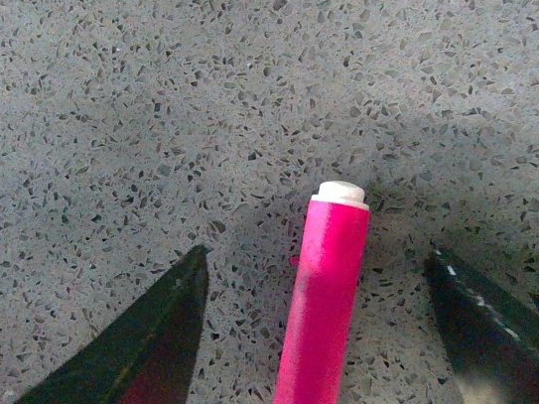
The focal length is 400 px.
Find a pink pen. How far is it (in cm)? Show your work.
Location: (311, 368)
Edges: (294, 290), (353, 300)
Size in pixels = √((353 - 294)² + (300 - 290)²) = 60 px
Real size ≈ 1.4 cm
Depth = focal length · real size / size in pixels = 400 · 1.4 / 60 = 9.3 cm
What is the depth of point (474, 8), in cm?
11.2
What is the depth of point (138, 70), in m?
0.12
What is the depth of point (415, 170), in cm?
10.8
